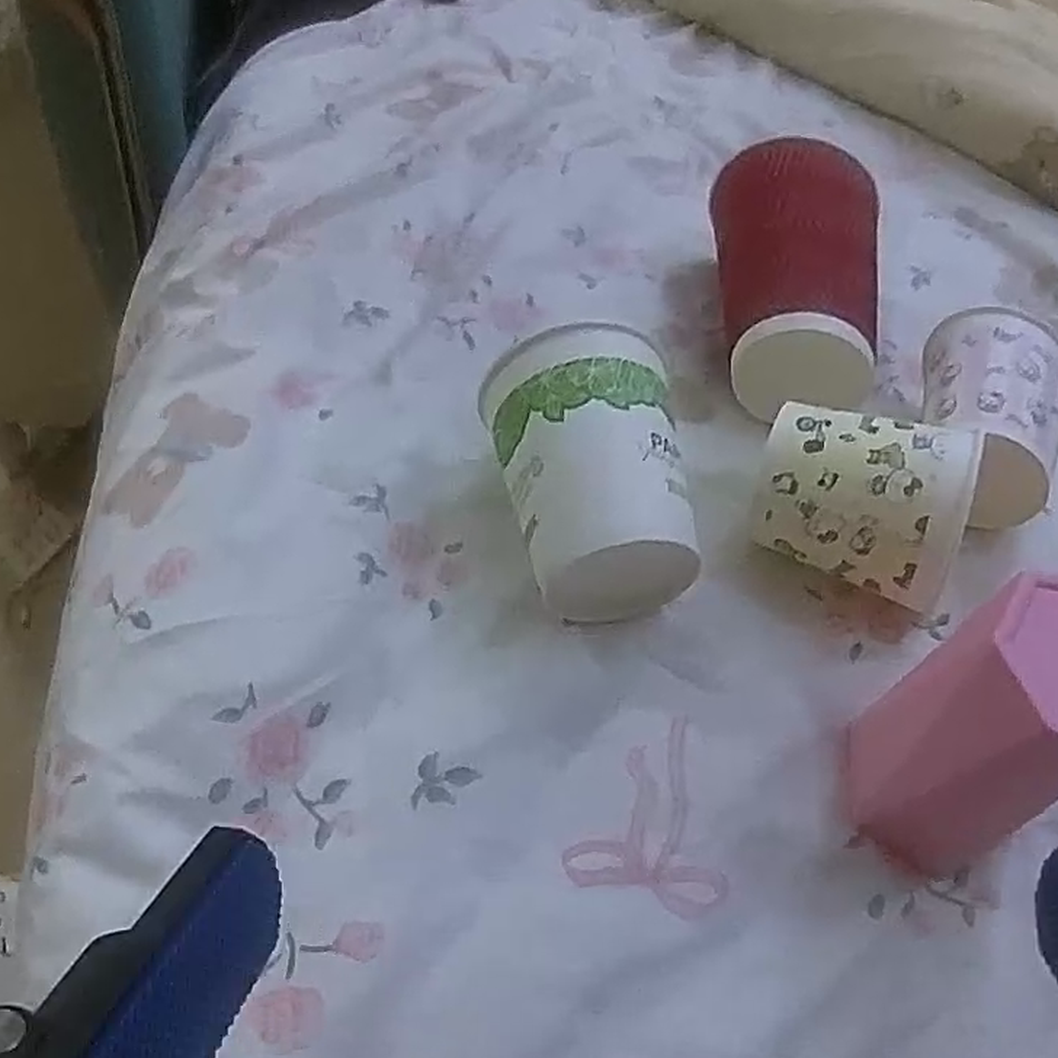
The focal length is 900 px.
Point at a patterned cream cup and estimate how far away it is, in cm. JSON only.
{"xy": [862, 502], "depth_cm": 29.0}
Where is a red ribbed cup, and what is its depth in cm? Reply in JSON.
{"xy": [794, 263], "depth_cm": 36.0}
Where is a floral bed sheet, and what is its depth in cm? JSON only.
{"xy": [593, 1044], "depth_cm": 22.1}
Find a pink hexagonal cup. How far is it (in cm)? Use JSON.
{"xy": [990, 741], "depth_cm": 22.0}
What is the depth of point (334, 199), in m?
0.423
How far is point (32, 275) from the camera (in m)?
0.628
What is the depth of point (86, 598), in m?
0.272
